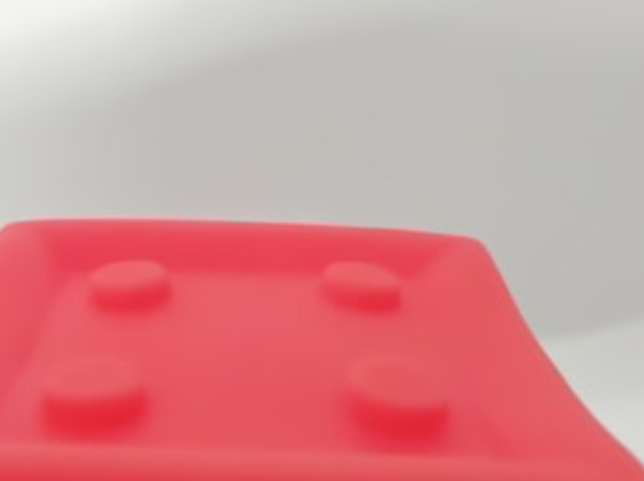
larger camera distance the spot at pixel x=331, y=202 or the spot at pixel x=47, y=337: the spot at pixel x=331, y=202
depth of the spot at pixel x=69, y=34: 17 cm
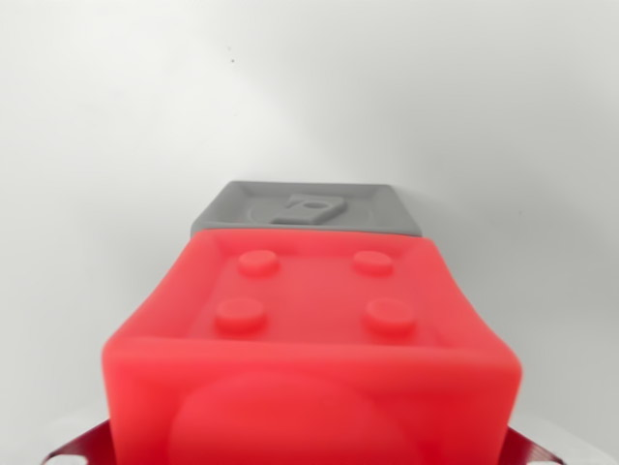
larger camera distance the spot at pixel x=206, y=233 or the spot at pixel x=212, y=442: the spot at pixel x=206, y=233
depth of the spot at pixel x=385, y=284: 9 cm
